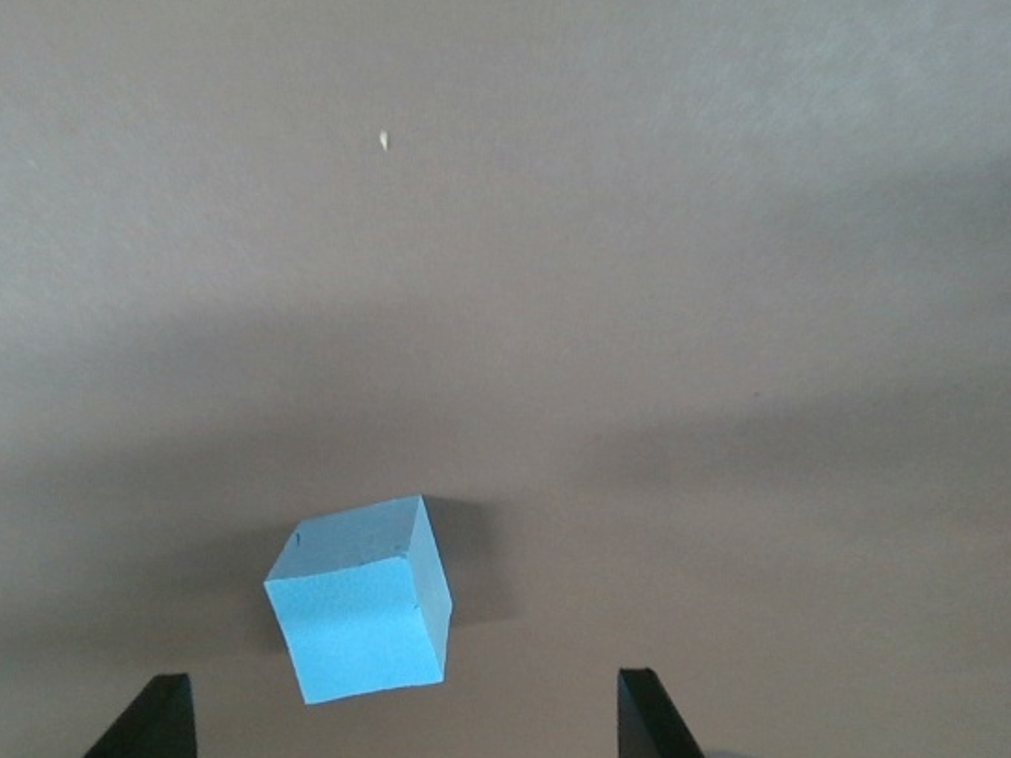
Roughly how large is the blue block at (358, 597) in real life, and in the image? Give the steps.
Real span ~ 7.8 cm
Edges: (339, 514), (381, 689)
Apparent span = sqrt((381 - 339)**2 + (689 - 514)**2) = 180 px
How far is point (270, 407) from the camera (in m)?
0.321
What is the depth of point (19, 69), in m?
0.285
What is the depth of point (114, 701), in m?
0.372
